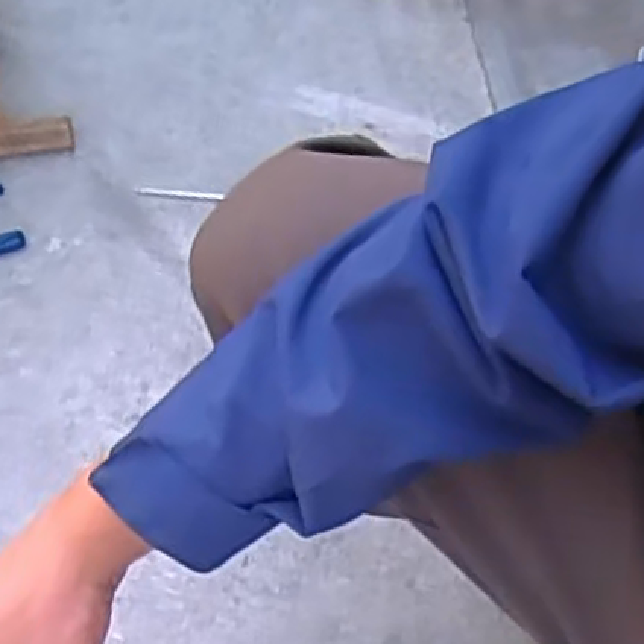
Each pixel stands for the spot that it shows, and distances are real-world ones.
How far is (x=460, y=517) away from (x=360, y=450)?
0.107 meters

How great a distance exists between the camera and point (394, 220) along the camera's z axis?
16.95 inches

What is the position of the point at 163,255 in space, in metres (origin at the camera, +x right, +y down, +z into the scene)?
(-0.144, -0.060, 0.911)

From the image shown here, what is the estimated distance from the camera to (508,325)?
13.97 inches

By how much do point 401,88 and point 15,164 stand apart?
0.375 m

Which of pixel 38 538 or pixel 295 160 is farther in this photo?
pixel 295 160

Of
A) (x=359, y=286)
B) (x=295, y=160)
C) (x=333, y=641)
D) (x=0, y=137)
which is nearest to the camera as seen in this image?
(x=359, y=286)

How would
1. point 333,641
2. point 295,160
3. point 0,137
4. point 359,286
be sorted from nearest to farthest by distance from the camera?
point 359,286
point 295,160
point 333,641
point 0,137

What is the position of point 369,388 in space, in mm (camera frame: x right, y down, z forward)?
(18, 25, 407)

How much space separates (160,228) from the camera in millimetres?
924

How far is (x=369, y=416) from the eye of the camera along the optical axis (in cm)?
41.1

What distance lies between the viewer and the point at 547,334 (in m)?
0.356

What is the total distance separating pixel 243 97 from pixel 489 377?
2.050 feet

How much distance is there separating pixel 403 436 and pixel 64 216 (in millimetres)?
586

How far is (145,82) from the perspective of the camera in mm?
972

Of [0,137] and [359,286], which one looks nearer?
[359,286]

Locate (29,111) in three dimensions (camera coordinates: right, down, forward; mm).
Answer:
(-285, -205, 964)

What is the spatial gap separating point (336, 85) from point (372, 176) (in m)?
0.450

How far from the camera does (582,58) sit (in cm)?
102.8

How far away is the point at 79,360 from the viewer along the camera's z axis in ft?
2.871

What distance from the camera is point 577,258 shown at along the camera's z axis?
14.22 inches

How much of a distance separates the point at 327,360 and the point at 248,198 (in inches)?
5.88

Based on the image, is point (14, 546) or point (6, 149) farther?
point (6, 149)
